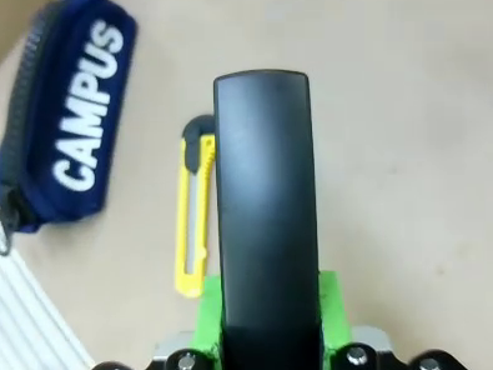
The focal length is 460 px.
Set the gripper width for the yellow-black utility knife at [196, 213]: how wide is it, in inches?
Around 1.0 in.
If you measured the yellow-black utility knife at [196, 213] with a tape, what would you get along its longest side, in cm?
Around 14.6 cm.
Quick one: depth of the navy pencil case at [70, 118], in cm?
Around 36.9 cm.
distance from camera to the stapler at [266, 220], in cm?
Around 12.3 cm.
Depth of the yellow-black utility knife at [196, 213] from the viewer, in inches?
Around 14.4 in.
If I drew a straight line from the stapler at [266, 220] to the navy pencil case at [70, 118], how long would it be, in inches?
Around 11.8 in.
